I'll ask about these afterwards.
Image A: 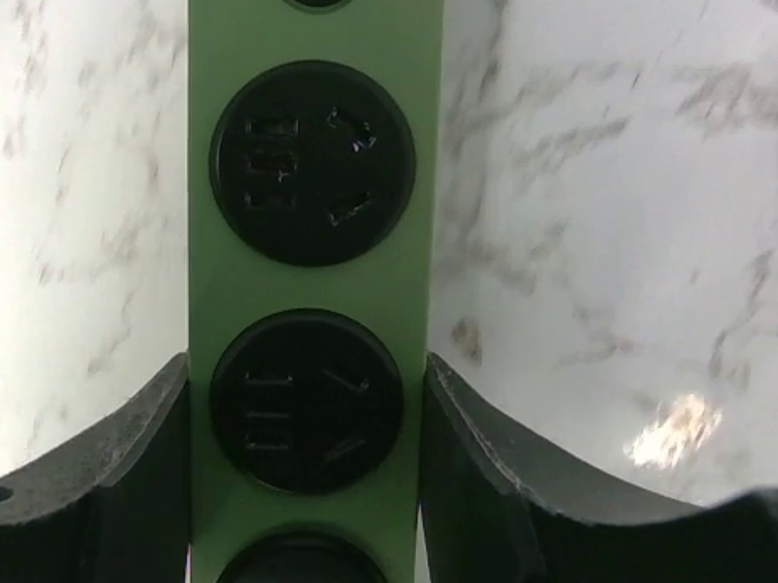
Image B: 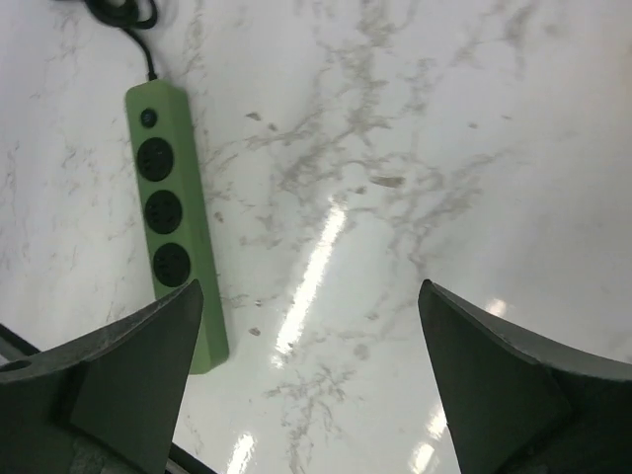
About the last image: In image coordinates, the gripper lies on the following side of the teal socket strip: right.
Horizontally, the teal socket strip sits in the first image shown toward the left.
